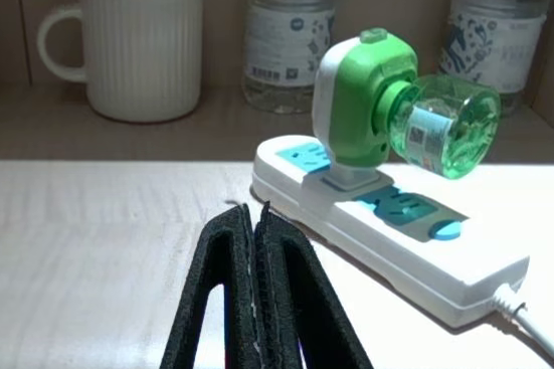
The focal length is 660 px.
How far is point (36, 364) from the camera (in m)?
0.30
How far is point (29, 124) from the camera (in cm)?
50.1
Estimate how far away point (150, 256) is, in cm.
35.9
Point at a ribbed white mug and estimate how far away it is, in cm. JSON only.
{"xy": [137, 10], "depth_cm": 45.7}
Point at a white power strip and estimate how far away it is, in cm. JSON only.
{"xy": [431, 248], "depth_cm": 31.5}
